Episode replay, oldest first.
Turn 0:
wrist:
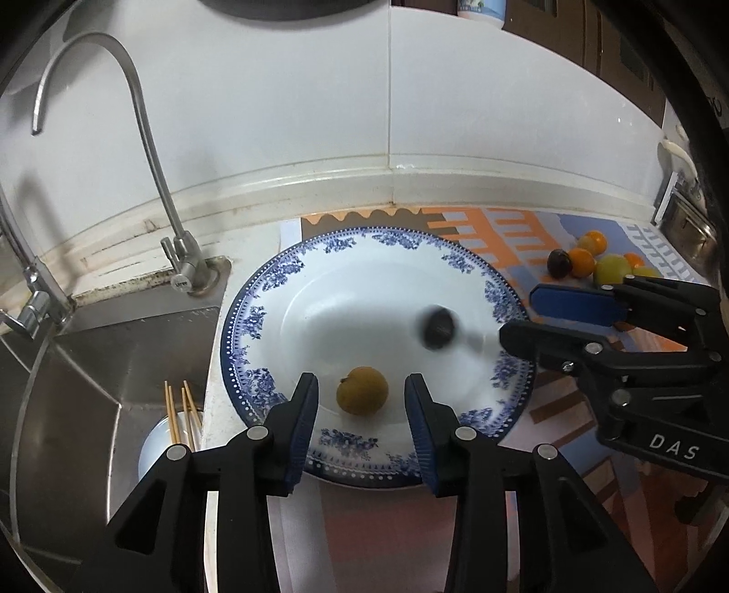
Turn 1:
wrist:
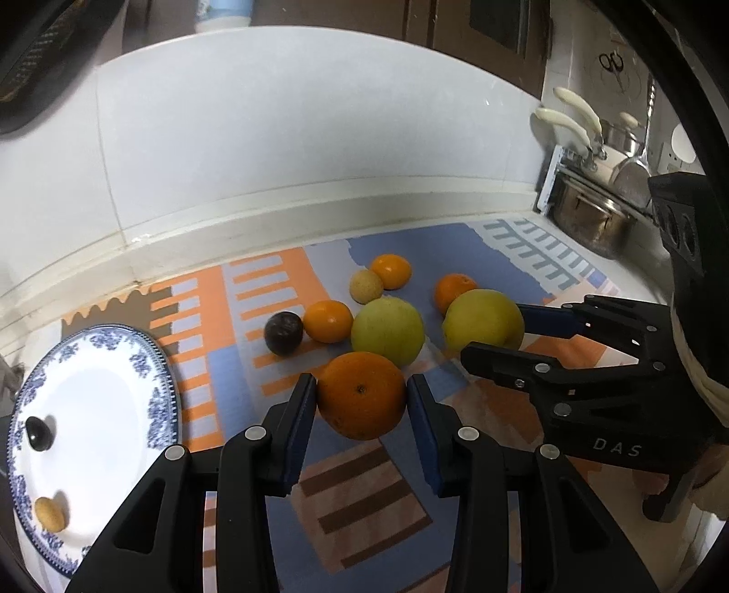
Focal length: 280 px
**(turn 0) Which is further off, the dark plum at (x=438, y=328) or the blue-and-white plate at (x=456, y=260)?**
blue-and-white plate

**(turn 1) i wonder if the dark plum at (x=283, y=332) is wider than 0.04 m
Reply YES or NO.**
NO

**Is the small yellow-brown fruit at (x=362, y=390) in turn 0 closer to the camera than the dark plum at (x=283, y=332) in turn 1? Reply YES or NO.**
YES

